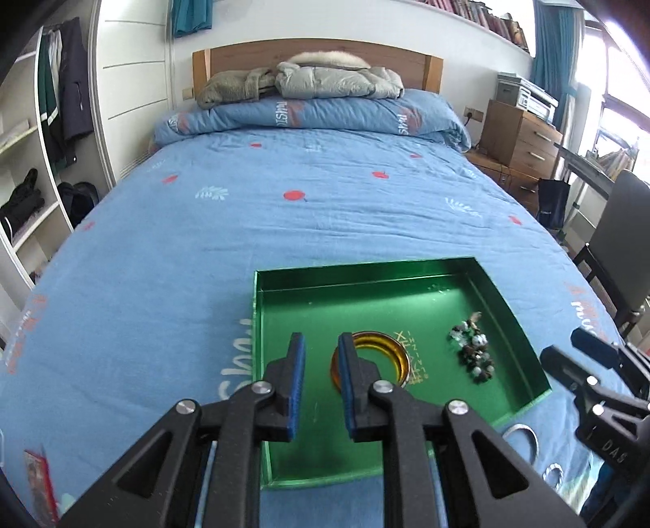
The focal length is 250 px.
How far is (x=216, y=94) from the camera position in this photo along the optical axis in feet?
2.684

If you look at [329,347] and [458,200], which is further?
[458,200]

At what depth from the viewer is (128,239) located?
367 mm

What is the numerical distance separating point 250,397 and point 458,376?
23.2cm

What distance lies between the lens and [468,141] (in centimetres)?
100.3

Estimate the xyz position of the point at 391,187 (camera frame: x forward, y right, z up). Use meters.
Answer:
(0.536, 0.159, 0.199)

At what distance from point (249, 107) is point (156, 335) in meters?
1.031

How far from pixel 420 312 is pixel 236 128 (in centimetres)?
109.1

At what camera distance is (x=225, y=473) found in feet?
0.132

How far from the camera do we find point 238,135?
86.7 centimetres

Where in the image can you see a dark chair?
(618,244)

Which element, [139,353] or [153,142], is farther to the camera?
[153,142]

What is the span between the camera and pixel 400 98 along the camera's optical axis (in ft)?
3.120

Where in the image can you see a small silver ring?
(555, 473)

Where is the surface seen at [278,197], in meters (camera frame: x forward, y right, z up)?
(0.463, -0.084, 0.147)

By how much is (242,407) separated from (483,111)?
2.087m

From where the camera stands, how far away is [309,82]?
82.6cm

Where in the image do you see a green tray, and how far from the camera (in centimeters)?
(524,349), 21.2 centimeters

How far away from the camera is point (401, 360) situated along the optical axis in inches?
8.90

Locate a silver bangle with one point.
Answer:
(522, 441)

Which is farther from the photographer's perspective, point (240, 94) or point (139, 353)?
point (240, 94)

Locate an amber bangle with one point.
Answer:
(390,355)
